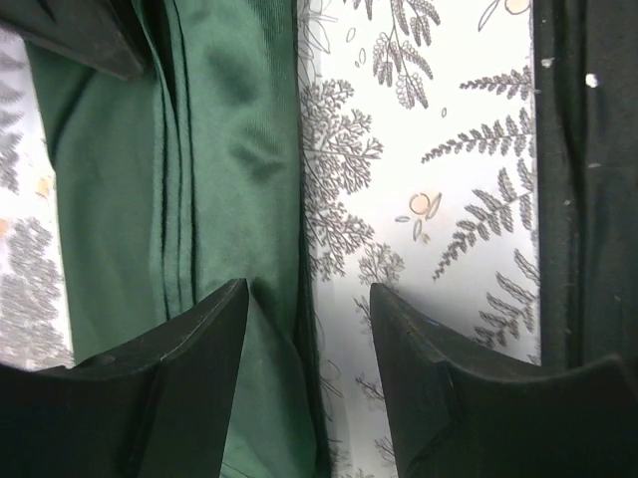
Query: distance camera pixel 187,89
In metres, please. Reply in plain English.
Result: Estimated at 0.178 meters.
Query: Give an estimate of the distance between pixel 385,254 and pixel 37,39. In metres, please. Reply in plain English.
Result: It's about 0.169 meters.
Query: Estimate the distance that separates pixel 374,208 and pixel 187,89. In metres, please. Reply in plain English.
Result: Approximately 0.102 meters.
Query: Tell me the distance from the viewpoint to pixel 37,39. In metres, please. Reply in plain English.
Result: It's roughly 0.162 meters from the lens.
